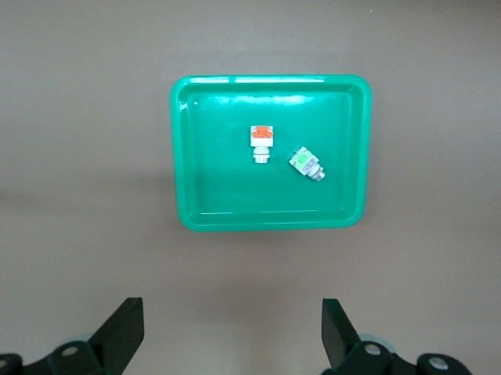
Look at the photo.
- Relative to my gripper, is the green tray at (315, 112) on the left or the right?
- Right.
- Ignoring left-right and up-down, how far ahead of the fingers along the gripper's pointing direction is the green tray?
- 383 mm.
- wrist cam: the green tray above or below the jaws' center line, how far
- 166 mm up.
